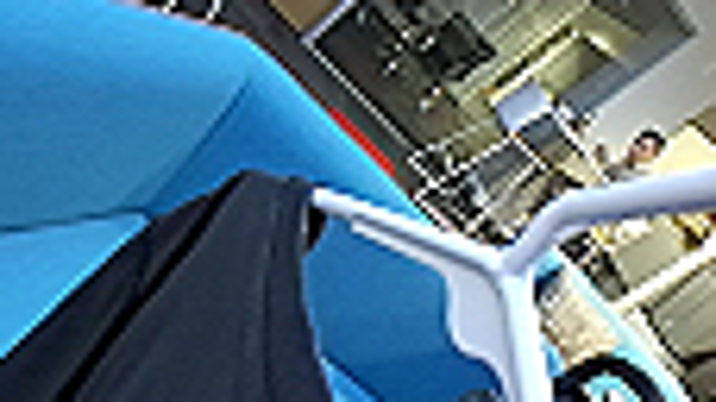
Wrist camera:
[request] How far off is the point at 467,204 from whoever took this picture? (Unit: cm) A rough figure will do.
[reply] Approximately 379 cm.
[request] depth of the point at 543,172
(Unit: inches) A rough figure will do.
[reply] Somewhere near 138 in.
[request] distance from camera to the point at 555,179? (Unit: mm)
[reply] Roughly 3471 mm from the viewpoint.
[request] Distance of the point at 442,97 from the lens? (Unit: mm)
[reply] That's 4230 mm.
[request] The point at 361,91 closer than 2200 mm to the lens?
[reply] No.
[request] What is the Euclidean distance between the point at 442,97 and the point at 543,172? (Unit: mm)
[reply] 1083 mm
